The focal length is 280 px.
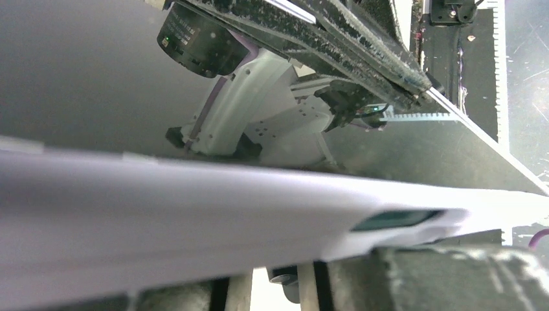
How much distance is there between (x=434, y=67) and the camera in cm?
47.5

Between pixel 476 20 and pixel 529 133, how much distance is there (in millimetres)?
213

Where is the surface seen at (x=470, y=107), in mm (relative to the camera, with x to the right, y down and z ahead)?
(307, -77, 444)

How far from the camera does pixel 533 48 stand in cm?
45.1

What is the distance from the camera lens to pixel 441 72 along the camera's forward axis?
1.542ft

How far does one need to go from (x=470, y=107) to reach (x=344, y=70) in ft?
1.489

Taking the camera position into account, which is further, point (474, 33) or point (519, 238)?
point (474, 33)

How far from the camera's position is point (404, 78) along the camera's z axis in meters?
0.085

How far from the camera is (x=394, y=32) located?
0.315 ft

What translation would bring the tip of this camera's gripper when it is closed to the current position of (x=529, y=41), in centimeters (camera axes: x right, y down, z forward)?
(41.2, -20.6, 30.5)

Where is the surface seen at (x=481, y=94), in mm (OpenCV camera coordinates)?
(327, -100, 446)

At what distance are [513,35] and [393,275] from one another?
2.001 feet

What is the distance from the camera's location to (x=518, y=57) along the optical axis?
45.1 centimetres

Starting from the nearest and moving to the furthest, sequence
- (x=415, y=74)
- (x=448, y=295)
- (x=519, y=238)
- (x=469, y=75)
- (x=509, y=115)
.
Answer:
(x=448, y=295)
(x=415, y=74)
(x=519, y=238)
(x=509, y=115)
(x=469, y=75)

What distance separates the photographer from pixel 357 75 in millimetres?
93

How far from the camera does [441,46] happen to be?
0.483 metres

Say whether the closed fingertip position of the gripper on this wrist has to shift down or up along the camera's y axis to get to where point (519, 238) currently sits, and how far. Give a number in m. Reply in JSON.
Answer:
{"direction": "down", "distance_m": 0.096}

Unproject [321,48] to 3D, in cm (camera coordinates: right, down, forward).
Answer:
(1.4, -3.7, 9.5)

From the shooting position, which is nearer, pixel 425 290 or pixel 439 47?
pixel 425 290

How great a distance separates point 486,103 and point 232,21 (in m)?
0.481

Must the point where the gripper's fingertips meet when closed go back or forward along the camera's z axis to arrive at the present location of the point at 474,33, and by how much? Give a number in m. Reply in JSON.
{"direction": "forward", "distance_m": 0.326}

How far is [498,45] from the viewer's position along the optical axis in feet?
1.517

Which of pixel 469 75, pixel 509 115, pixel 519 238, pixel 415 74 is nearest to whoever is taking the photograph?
pixel 415 74

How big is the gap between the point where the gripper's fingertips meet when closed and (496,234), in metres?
0.406

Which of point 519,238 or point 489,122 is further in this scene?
point 489,122

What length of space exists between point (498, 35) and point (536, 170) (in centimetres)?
23.3

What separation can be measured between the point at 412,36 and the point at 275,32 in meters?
0.499
